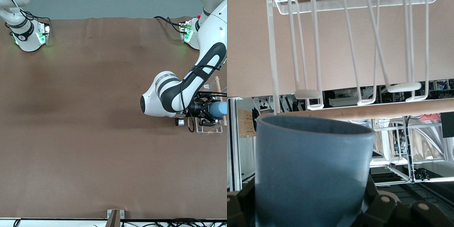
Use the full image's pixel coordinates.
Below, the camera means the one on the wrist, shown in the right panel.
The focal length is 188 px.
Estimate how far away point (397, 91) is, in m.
0.149
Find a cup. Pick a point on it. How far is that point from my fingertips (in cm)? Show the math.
Where the fingertips would meet: at (312, 183), depth ≈ 16.4 cm
Cup: at (313, 174), depth ≈ 9.0 cm
Forward = object depth − fingertip depth = 9.0 − 16.4 = -7.4 cm
Right of the fingertips ≈ 0.5 cm
Down from the fingertips ≈ -3.3 cm
Total distance = √(forward² + right² + down²) = √((-7.4)² + 0.5² + (-3.3)²) = 8.1 cm
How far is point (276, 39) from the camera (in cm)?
36.8
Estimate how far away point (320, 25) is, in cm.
33.3
